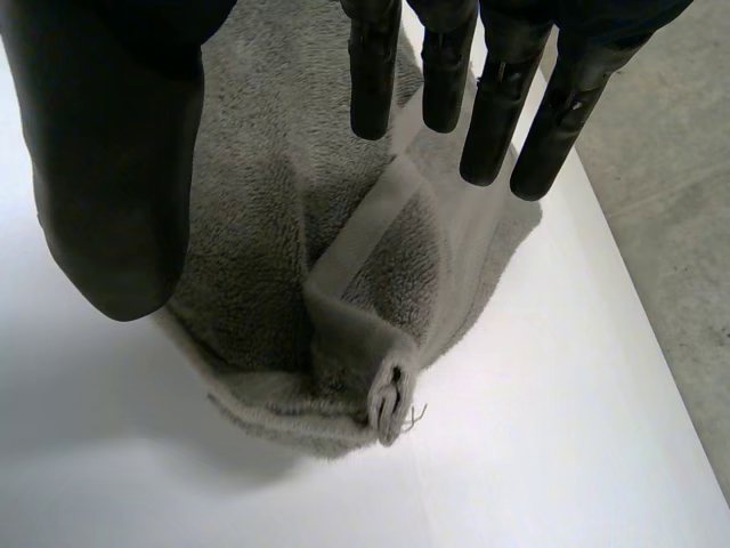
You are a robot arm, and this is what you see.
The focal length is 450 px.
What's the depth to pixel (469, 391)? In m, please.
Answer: 0.266 m
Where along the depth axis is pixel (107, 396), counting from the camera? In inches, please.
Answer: 6.1 in
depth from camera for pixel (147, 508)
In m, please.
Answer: 0.148 m
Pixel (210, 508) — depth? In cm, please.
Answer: 15.8 cm
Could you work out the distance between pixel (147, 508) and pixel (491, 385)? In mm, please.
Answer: 203 mm
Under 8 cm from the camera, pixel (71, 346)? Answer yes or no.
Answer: no
